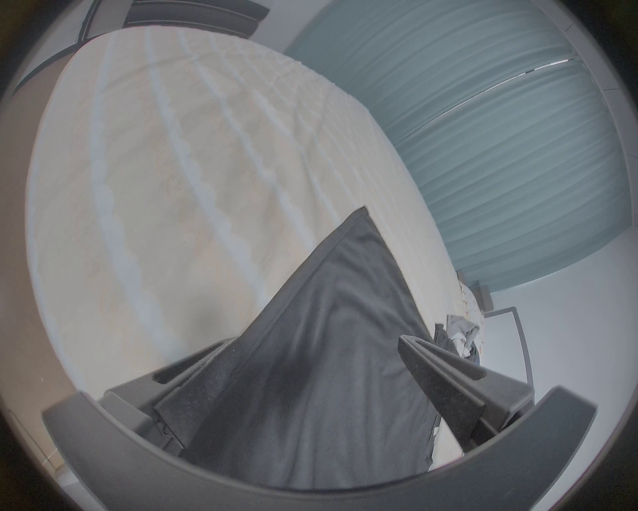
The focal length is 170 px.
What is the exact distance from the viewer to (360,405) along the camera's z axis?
0.524 ft

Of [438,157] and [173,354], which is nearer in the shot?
[173,354]

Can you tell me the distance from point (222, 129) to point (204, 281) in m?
0.170

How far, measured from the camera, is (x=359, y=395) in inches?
6.42

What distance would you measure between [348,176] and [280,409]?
35.9cm

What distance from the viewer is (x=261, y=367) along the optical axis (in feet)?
0.366

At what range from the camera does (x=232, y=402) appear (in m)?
0.088

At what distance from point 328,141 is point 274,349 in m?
0.368

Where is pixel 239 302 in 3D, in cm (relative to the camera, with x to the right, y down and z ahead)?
(-5.9, 3.6, 12.3)

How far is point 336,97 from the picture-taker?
0.554 metres

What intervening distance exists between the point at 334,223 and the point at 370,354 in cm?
17.9

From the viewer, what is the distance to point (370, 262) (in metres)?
0.252

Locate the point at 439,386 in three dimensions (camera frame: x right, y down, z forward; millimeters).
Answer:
(51, 54, 51)

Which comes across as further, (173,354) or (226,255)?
(226,255)

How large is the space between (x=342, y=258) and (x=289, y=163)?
0.143 m

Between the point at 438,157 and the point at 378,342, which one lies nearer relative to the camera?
the point at 378,342

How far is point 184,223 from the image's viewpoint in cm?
11.1

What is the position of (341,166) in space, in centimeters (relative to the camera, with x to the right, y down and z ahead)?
(4.7, -17.2, 31.2)

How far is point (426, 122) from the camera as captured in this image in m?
1.013

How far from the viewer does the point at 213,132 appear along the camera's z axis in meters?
0.146

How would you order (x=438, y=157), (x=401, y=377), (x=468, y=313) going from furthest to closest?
(x=438, y=157), (x=468, y=313), (x=401, y=377)

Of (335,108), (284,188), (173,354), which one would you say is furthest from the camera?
(335,108)

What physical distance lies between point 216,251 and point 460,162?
66.45 inches
